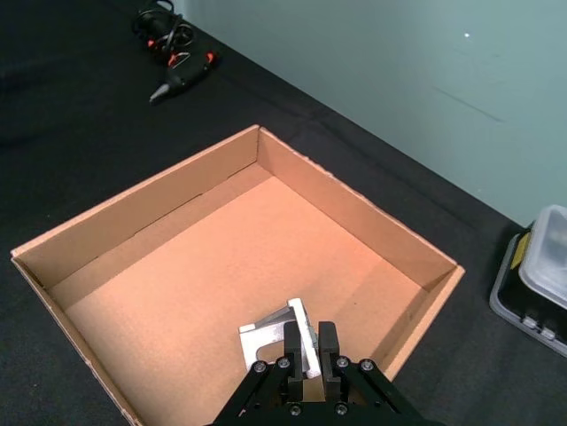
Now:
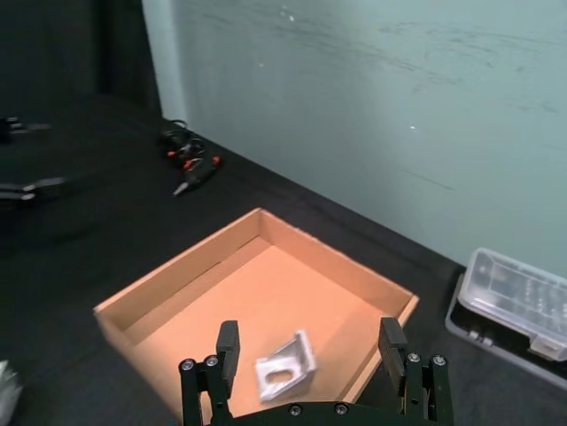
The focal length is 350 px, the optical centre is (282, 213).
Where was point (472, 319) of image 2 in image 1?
[531, 302]
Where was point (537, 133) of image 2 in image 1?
out of view
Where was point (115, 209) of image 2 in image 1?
[72, 113]
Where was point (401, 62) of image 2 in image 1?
out of view
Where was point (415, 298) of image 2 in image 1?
[461, 270]
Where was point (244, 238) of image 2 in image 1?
[235, 164]
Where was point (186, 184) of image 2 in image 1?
[167, 86]
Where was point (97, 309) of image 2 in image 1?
[10, 255]
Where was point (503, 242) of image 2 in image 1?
[550, 192]
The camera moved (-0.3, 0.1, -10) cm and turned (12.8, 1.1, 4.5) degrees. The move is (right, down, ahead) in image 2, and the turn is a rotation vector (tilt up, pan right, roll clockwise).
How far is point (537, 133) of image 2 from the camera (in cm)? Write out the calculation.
Match in image 1: out of view, so can't triangulate
Depth ≈ 53.9 cm
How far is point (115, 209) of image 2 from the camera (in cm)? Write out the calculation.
Match in image 1: (72, 113)
Lens distortion: small
Without the rotation = (72, 113) rotated by (-12.8, -1.1, -4.5) degrees = (66, 209)
Shift in x = 66 - 115 = -49 px
Pixels from centre = 66 - 282 = -216 px
Depth = (focal length × move right - pixels from centre × move ahead) / shift = (350 × (-0.3) - (-216) × (-10)) / (-49) = (-105 - 2160) / (-49) = -2265 / (-49) = 46.2 cm
